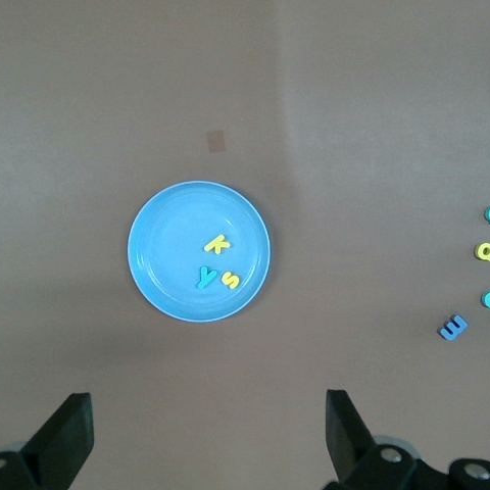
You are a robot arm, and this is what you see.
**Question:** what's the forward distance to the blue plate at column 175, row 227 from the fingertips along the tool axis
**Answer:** Around 0.406 m

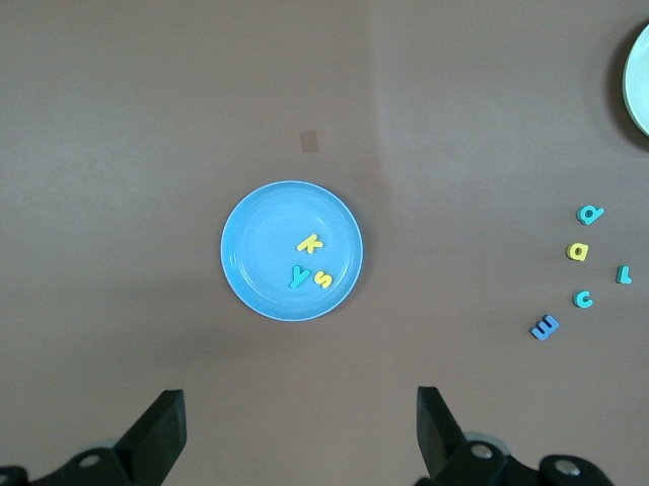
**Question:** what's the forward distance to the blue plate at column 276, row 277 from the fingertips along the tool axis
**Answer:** Around 0.405 m

